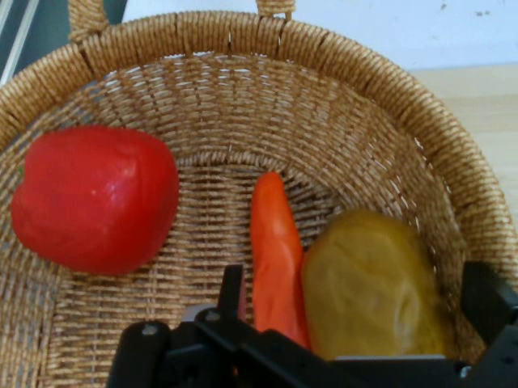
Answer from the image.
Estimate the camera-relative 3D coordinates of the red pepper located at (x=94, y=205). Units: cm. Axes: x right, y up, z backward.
[-7.3, -0.5, -21.6]
